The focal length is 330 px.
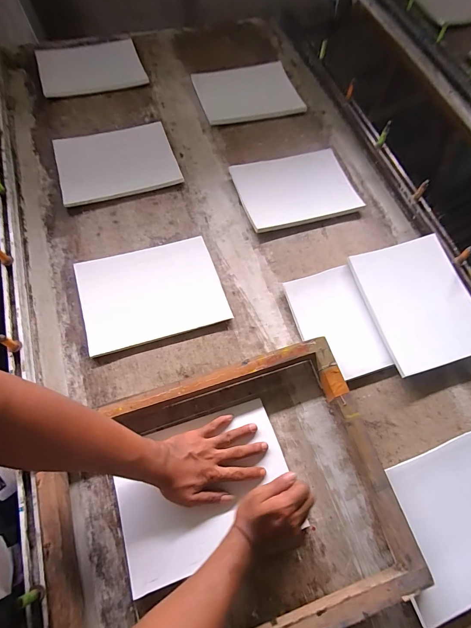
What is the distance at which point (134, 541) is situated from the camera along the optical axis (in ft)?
1.52

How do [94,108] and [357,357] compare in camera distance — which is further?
[94,108]

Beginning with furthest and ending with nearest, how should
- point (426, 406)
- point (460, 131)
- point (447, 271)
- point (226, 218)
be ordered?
point (460, 131) → point (226, 218) → point (447, 271) → point (426, 406)

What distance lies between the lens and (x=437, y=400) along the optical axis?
1.844ft

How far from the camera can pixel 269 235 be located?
73.2 centimetres

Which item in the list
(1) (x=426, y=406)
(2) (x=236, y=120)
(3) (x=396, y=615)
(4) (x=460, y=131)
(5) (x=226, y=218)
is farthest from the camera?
(4) (x=460, y=131)

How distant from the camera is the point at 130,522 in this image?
1.569 ft

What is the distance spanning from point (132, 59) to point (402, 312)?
3.127 feet

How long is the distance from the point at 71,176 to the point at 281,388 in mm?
651

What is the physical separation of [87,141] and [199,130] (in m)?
0.27

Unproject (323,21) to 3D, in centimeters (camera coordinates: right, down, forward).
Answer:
(35.5, -113.7, 136.1)

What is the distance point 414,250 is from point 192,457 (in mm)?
586

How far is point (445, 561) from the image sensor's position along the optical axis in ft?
1.46

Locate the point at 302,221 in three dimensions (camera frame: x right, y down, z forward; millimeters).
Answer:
(154, -201, 737)

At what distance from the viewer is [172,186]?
2.578 feet

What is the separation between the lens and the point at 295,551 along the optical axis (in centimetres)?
46.7

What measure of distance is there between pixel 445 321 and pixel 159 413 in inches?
22.28

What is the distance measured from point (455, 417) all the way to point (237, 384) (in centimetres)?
40.0

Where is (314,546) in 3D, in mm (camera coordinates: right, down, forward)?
(125, 365, 470)

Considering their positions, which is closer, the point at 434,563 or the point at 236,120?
the point at 434,563

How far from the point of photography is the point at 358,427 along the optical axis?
50.4cm

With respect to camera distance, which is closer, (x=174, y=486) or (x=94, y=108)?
(x=174, y=486)

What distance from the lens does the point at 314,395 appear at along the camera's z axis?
0.58 metres
